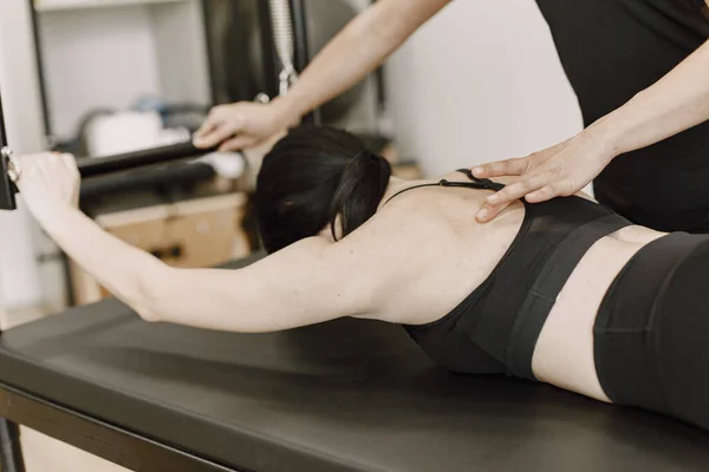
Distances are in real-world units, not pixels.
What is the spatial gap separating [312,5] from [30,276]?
157 centimetres

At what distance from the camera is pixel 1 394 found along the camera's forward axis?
182 cm

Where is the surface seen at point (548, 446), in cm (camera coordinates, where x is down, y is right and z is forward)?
(28, 25, 123)

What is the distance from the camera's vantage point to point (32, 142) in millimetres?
3607

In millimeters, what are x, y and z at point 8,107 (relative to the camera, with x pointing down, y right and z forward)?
(-485, -1306, 3559)

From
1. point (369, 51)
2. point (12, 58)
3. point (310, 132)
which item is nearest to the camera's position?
point (310, 132)

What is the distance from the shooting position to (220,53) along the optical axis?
3939 millimetres

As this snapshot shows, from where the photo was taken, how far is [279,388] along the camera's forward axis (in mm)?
1513

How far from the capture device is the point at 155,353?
1.73m

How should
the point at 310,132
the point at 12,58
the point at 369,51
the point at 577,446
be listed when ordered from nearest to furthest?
the point at 577,446, the point at 310,132, the point at 369,51, the point at 12,58

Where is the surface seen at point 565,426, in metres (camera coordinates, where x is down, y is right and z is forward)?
(0.26, 0.29, 1.29)

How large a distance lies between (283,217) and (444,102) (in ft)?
7.31

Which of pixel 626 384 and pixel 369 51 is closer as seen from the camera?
pixel 626 384

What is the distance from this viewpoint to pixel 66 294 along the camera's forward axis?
3.56 meters

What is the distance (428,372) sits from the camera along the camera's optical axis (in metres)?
1.54

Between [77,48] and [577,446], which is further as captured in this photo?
[77,48]

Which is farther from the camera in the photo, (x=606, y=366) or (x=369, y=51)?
(x=369, y=51)

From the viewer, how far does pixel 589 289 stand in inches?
52.2

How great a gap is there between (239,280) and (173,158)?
2.36 feet

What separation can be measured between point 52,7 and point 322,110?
3.56 feet

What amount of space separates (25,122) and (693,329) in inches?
117

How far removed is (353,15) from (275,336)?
2.23 metres

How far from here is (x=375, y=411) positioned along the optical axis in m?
1.40
